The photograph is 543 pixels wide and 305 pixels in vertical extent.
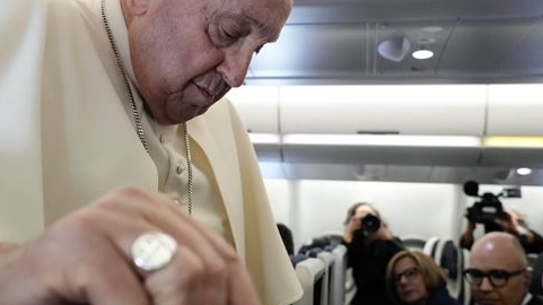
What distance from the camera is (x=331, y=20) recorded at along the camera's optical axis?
3.77 metres

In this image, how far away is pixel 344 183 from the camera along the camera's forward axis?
14415 mm

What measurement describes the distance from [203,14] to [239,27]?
3.0 inches

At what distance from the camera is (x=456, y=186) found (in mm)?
13992

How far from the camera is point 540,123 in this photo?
26.5 feet

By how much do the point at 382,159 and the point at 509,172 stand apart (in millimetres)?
1897

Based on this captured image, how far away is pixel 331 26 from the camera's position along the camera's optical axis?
419 cm

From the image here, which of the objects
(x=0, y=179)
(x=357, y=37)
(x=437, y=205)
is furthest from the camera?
(x=437, y=205)

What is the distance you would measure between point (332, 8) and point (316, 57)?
138 cm

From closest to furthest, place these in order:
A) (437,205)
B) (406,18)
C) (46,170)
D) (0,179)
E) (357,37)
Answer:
(0,179) < (46,170) < (406,18) < (357,37) < (437,205)

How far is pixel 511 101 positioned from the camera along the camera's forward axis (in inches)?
315

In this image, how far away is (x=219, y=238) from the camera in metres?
0.49

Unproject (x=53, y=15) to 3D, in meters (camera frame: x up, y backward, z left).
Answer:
(0.24, -1.12, 0.38)

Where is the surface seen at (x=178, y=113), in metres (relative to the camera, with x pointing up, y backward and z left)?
(0.08, -1.38, 0.19)

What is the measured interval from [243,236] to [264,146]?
7679 millimetres

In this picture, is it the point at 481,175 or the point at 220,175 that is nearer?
the point at 220,175

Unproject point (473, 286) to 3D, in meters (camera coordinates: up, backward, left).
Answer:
(-0.85, -4.39, -1.27)

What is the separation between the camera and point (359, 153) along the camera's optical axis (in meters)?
9.17

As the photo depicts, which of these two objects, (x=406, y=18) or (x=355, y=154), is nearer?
(x=406, y=18)

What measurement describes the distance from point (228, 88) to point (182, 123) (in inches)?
8.3

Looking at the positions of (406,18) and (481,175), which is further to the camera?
(481,175)

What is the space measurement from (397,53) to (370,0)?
4.93 ft

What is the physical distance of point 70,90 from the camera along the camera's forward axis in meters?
1.09
